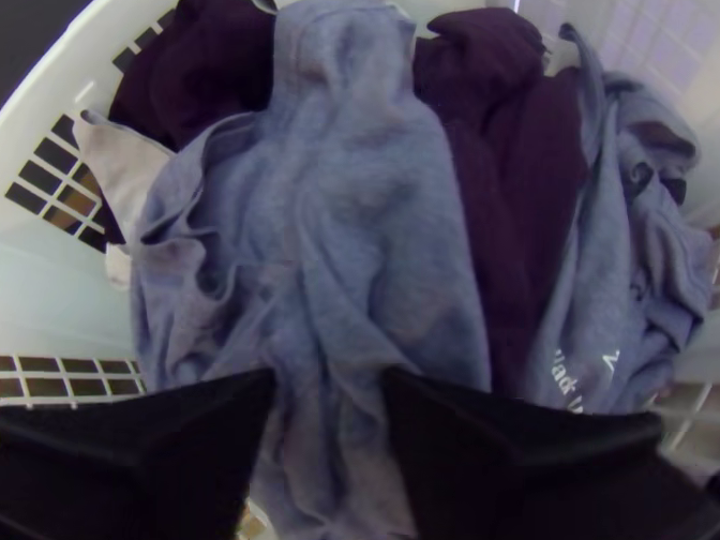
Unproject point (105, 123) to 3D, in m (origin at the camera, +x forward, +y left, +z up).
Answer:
(0.192, 0.169, 0.102)

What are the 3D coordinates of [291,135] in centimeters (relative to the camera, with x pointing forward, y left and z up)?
(12.1, 2.3, 4.7)

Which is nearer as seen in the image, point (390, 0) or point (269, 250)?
point (269, 250)

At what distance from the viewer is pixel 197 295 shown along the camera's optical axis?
0.11 metres

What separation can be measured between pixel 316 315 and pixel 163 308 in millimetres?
58

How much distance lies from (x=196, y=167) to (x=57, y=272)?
0.22 metres

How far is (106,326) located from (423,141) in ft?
1.00

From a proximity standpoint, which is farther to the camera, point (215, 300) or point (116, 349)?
point (116, 349)

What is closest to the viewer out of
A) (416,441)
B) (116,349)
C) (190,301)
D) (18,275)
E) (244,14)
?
(416,441)

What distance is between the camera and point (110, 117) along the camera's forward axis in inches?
7.95

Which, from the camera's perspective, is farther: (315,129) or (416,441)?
(315,129)

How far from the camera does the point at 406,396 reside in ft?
0.28

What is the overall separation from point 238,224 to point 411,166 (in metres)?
0.06

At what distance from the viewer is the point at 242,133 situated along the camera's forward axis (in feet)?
0.42

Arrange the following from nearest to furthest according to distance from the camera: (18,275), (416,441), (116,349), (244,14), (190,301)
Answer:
(416,441) → (190,301) → (244,14) → (18,275) → (116,349)

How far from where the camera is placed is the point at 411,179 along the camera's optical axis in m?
0.10

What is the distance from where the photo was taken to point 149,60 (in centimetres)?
18.5

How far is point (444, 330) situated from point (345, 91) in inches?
3.27

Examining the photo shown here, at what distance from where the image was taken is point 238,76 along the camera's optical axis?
0.16 metres

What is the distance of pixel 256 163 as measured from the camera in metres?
0.12

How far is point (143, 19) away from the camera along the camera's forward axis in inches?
6.75

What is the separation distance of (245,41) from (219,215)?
0.331 feet

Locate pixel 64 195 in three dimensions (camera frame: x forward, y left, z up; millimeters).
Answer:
(212, 223, 60)
